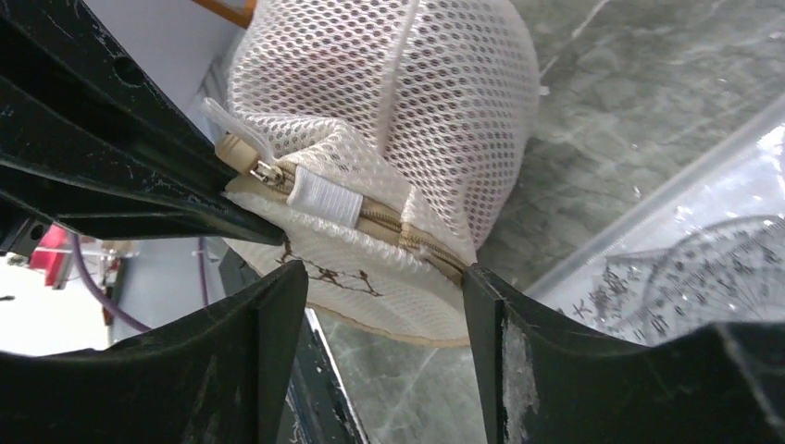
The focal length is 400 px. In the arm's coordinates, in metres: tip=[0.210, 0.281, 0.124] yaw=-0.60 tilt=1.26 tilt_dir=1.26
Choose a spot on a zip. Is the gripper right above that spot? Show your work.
Zip: pixel (435, 248)
Going straight down, the gripper lands at: (384, 270)
Error right in the image ≈ 0.013 m
Error up in the image ≈ 0.009 m
Image right, in the arm's axes = (cos(yaw), sin(yaw)) = (cos(-0.60), sin(-0.60)) = (0.825, -0.565)
Image up, in the arm's axes = (-sin(yaw), cos(yaw)) = (0.565, 0.825)
Move = error right * image right + error up * image up = 0.013 * (0.825, -0.565) + 0.009 * (0.565, 0.825) = (0.016, 0.000) m
New position = tip + move = (0.210, 0.281) + (0.016, 0.000) = (0.226, 0.281) m
Distance to move = sqrt(0.016^2 + 0.000^2) = 0.016 m
Lined up (within 0.02 m)? 0.016 < 0.02, so yes
